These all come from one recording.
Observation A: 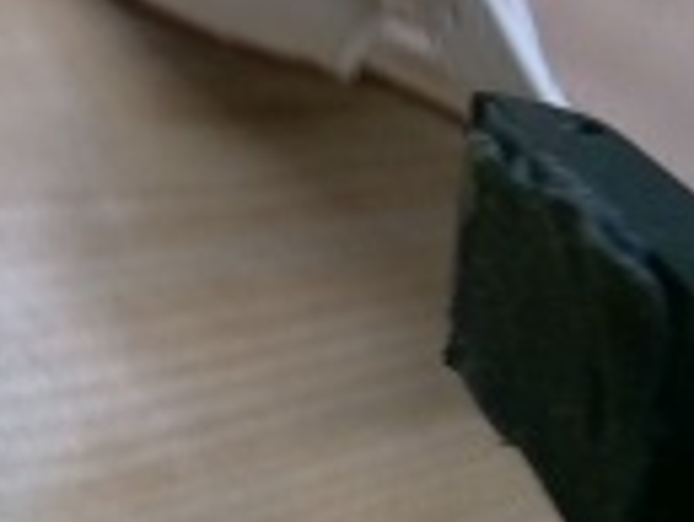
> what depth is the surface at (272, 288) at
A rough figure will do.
0.16 meters.
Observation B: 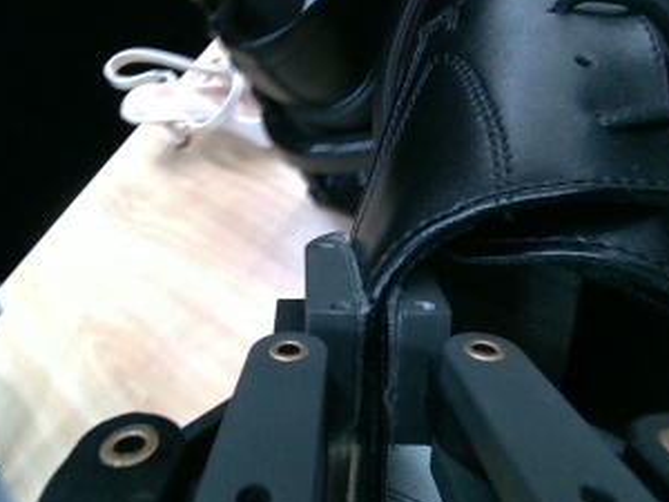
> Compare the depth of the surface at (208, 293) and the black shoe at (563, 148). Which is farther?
The surface at (208, 293).
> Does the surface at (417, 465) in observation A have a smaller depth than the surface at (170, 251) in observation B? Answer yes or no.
Yes.
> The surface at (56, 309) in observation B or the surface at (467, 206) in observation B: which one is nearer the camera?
The surface at (467, 206) in observation B.
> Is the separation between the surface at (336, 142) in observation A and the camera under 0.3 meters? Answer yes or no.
Yes.
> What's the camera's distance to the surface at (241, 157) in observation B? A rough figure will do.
0.47 meters.
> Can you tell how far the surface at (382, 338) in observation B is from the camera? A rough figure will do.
0.08 meters.
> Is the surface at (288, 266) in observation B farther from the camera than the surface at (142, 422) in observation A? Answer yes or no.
Yes.
